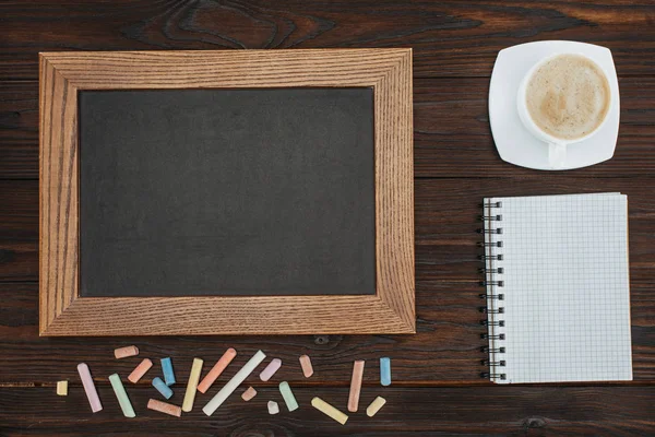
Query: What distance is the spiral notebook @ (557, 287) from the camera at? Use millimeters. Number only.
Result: 881
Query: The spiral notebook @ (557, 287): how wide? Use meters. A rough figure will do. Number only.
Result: 0.14
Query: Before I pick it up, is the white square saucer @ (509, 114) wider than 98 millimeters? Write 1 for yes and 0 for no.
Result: 1
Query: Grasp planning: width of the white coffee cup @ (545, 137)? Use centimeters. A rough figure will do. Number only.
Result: 9
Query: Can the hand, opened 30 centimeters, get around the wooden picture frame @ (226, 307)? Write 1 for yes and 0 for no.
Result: 0
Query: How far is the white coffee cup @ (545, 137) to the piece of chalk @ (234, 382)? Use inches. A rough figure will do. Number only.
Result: 15
